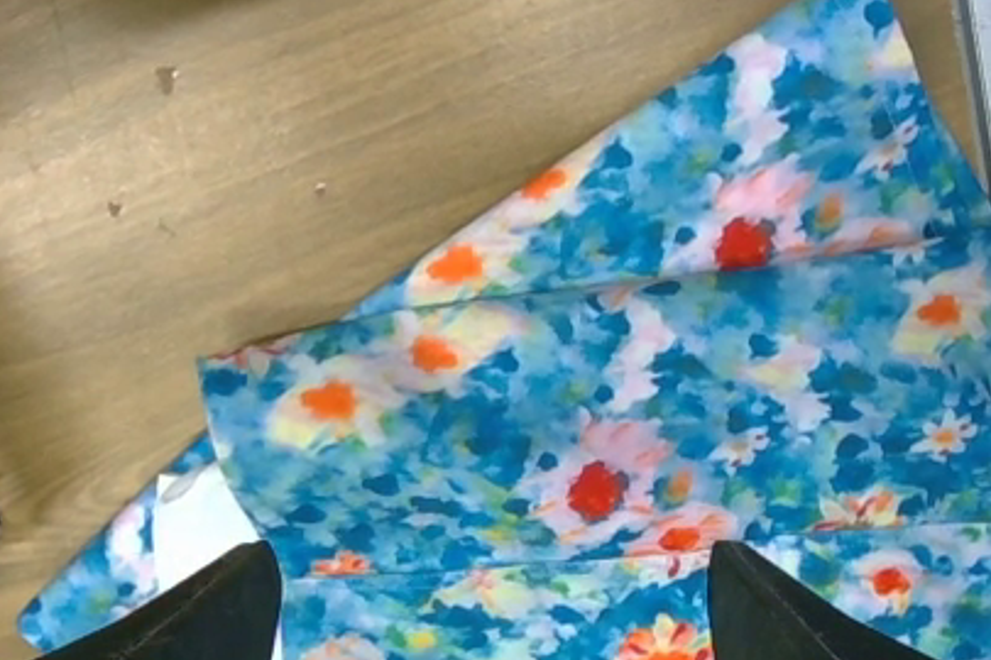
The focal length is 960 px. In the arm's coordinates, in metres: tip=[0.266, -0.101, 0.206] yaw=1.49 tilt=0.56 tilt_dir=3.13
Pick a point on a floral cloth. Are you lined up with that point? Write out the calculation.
Floral cloth: at (718, 458)
Spot straight below the gripper: (530, 330)
Error right in the picture ~ 0.065 m
Error up in the picture ~ -0.046 m
Picture right, in the arm's axes = (cos(yaw), sin(yaw)) = (cos(1.49), sin(1.49)) = (0.081, 0.997)
Picture up, in the arm's axes = (-sin(yaw), cos(yaw)) = (-0.997, 0.081)
Move = error right * picture right + error up * picture up = 0.065 * (0.081, 0.997) + (-0.046) * (-0.997, 0.081) = (0.051, 0.061) m
Target = tip + move = (0.266, -0.101) + (0.051, 0.061) = (0.317, -0.040) m
Distance to move = sqrt(0.051**2 + 0.061**2) = 0.080 m
Lined up (within 0.02 m)? 0.080 >= 0.02, so no
